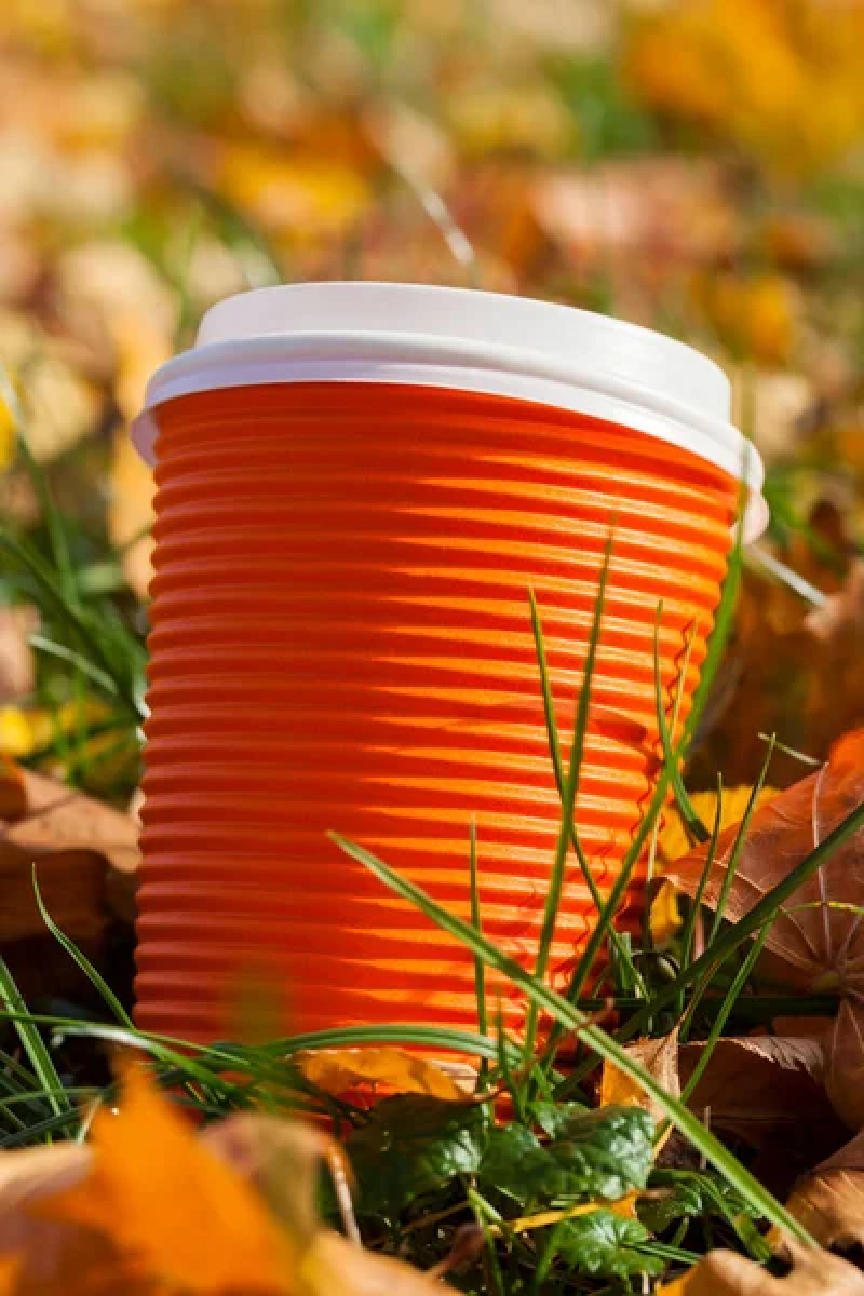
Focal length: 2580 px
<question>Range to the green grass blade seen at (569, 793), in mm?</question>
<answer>316</answer>
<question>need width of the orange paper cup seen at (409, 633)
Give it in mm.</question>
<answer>75</answer>
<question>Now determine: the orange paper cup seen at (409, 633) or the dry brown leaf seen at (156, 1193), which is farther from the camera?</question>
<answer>orange paper cup</answer>
